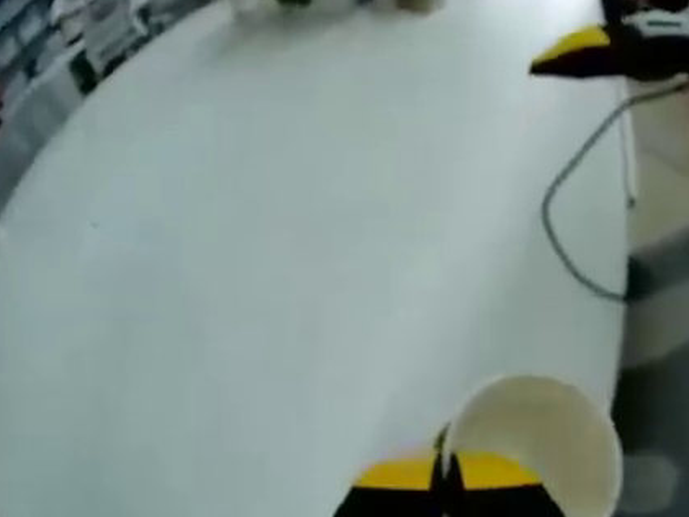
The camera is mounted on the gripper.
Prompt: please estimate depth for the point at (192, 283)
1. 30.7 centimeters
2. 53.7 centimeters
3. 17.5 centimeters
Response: 1

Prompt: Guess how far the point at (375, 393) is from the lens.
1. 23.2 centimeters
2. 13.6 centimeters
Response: 1

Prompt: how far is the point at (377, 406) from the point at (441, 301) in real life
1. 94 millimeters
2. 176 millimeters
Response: 1

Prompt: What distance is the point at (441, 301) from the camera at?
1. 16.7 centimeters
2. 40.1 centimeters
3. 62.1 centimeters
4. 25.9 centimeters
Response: 4

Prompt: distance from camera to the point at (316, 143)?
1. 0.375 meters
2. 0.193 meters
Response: 1

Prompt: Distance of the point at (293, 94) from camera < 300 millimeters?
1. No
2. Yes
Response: 1

